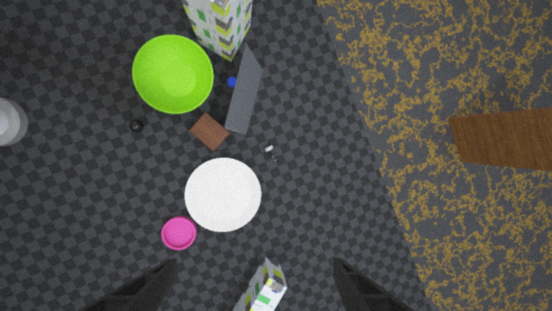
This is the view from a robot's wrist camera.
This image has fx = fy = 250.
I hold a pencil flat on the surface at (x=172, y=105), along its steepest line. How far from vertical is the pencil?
45°

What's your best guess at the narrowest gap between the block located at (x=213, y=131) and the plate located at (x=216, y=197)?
17 millimetres

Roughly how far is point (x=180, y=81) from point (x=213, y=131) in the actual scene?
122 millimetres

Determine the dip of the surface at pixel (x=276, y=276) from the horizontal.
90°

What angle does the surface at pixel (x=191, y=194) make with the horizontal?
24°

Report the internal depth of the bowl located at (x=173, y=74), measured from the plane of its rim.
34 millimetres

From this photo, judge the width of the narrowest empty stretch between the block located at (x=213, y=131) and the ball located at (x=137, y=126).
89 millimetres

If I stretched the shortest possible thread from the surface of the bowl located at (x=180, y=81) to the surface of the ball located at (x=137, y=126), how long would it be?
46 millimetres

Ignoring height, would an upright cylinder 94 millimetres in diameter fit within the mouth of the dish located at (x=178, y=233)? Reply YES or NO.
NO

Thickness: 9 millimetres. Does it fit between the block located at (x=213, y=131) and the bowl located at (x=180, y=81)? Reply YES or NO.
YES

